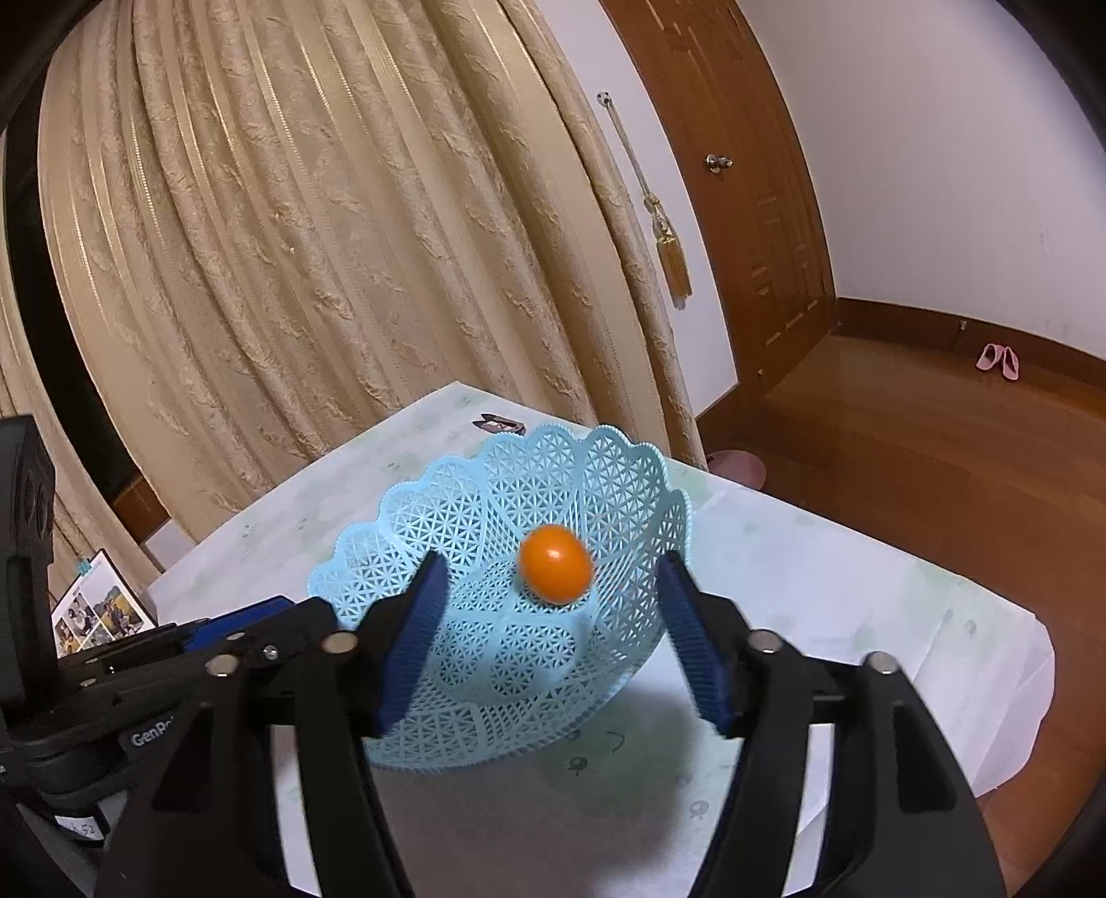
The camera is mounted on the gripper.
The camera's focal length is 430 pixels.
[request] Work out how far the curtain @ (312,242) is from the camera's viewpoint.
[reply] approximately 58.1 centimeters
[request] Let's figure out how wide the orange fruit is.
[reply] approximately 3.7 centimeters
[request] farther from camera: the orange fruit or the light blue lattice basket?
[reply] the light blue lattice basket
